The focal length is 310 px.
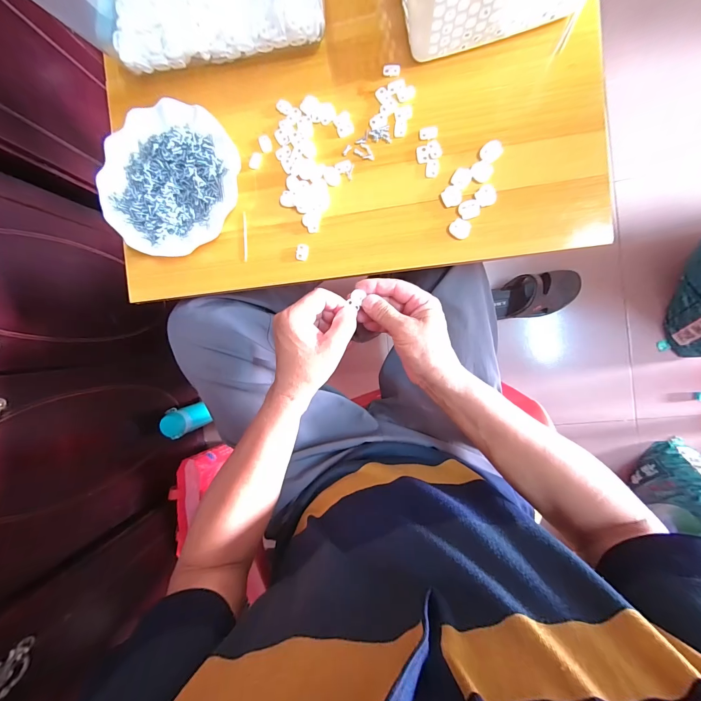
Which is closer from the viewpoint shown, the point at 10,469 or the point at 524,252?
the point at 524,252

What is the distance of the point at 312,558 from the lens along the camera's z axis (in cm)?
29.3

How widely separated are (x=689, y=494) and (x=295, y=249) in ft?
2.998

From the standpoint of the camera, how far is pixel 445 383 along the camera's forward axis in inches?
12.54

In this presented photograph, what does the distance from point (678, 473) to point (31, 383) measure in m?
1.314

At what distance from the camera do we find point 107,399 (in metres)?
0.646

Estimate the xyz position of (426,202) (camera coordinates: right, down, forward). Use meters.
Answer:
(0.089, -0.173, 0.368)

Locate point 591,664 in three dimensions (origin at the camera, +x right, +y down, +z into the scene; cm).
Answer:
(13.4, 17.4, 17.3)

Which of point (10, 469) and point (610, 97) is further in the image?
point (610, 97)

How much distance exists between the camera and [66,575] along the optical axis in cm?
52.9

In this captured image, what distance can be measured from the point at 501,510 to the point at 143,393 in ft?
2.481

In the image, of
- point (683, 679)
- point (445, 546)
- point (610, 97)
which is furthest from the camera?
point (610, 97)

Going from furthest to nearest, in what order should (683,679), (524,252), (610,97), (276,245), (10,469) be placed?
(610,97) → (10,469) → (276,245) → (524,252) → (683,679)

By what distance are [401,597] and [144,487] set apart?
27.23 inches

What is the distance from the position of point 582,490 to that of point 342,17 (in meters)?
0.578

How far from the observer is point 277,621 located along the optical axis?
238mm

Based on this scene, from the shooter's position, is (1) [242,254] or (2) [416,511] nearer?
(2) [416,511]

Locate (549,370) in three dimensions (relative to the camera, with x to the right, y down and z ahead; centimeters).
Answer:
(62.7, 6.2, 98.8)

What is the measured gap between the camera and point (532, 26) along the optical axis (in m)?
0.330

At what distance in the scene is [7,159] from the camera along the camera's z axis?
0.507 m

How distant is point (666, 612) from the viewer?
0.216 m

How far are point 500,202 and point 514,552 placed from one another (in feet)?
1.132

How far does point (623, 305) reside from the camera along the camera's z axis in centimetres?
79.3
